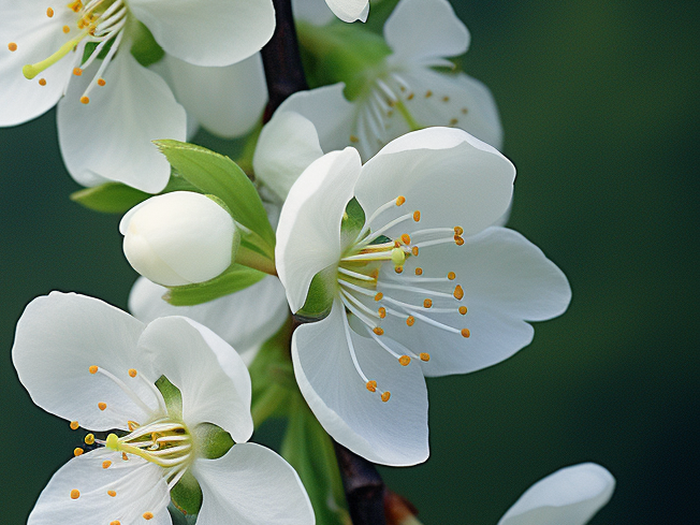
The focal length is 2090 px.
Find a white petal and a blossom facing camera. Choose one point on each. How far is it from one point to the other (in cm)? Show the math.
White petal: at (314, 222), depth ≈ 13.7 cm
Blossom facing camera: at (151, 452), depth ≈ 14.1 cm
Difference in the image plane ≈ 1.9 cm
Depth difference = 14.1 - 13.7 = 0.4 cm
Total distance = √(difference in the image plane² + depth difference²) = √(1.9² + 0.4²) = 1.9 cm
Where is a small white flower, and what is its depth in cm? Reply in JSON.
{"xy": [83, 17], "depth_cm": 15.7}
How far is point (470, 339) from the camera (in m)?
0.151
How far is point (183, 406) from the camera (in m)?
0.142
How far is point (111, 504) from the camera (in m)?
0.144
